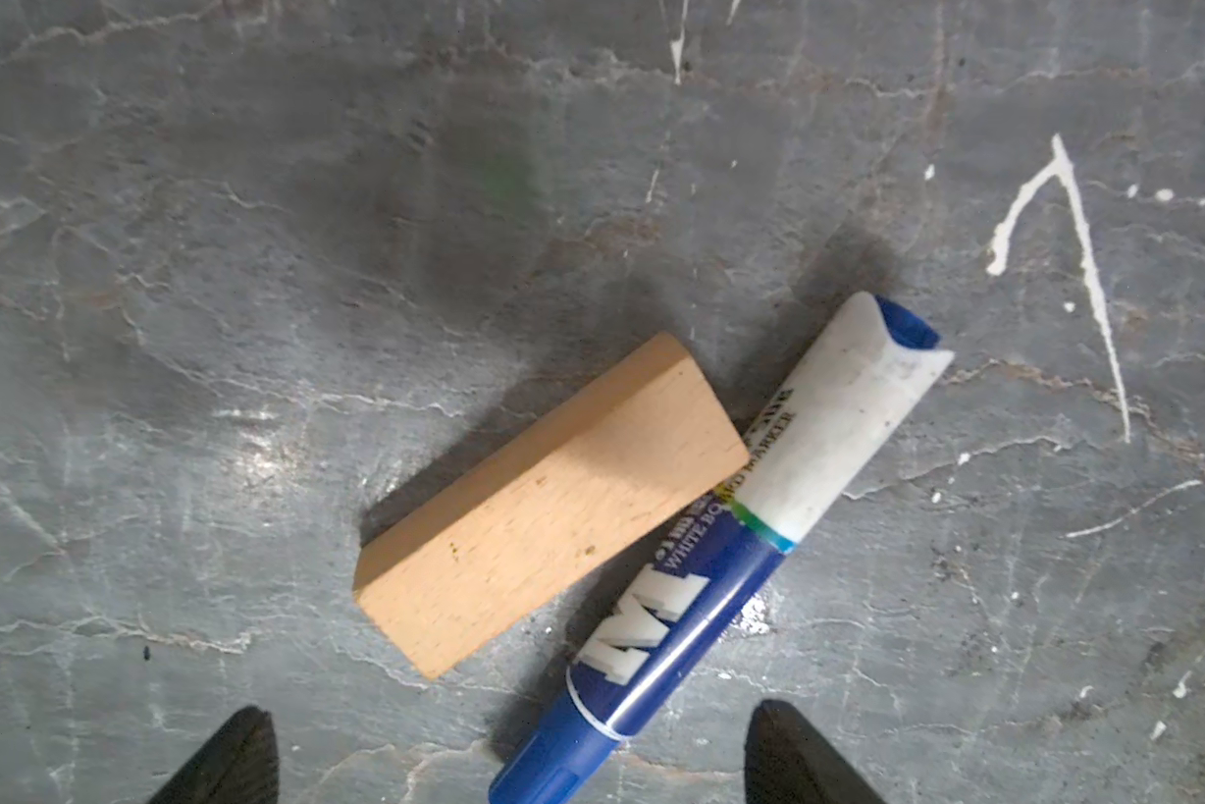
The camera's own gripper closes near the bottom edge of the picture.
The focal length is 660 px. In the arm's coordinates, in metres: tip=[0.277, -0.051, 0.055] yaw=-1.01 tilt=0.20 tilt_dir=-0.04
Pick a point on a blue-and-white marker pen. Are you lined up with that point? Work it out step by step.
Blue-and-white marker pen: pixel (714, 558)
Going straight down, the gripper lands at: (486, 595)
Gap right in the picture ≈ 0.044 m
Gap up in the picture ≈ 0.006 m
Picture right, in the arm's axes = (cos(yaw), sin(yaw)) = (cos(-1.01), sin(-1.01)) = (0.532, -0.847)
Picture up, in the arm's axes = (-sin(yaw), cos(yaw)) = (0.847, 0.532)
Move = gap right × picture right + gap up × picture up = 0.044 × (0.532, -0.847) + 0.006 × (0.847, 0.532) = (0.028, -0.034) m
Goal = tip + move = (0.277, -0.051) + (0.028, -0.034) = (0.305, -0.085) m
Length of the move = √(0.028² + (-0.034)²) = 0.044 m
Lined up (within 0.02 m)? 0.044 ≥ 0.02, so no
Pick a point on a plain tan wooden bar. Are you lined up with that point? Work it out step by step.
Plain tan wooden bar: pixel (552, 507)
Going straight down, the gripper lands at: (486, 595)
Gap right in the picture ≈ 0.012 m
Gap up in the picture ≈ 0.017 m
Picture right, in the arm's axes = (cos(yaw), sin(yaw)) = (cos(-1.01), sin(-1.01)) = (0.532, -0.847)
Picture up, in the arm's axes = (-sin(yaw), cos(yaw)) = (0.847, 0.532)
Move = gap right × picture right + gap up × picture up = 0.012 × (0.532, -0.847) + 0.017 × (0.847, 0.532) = (0.021, -0.001) m
Goal = tip + move = (0.277, -0.051) + (0.021, -0.001) = (0.298, -0.052) m
Length of the move = √(0.021² + (-0.001)²) = 0.021 m
Lined up (within 0.02 m)? 0.021 ≥ 0.02, so no
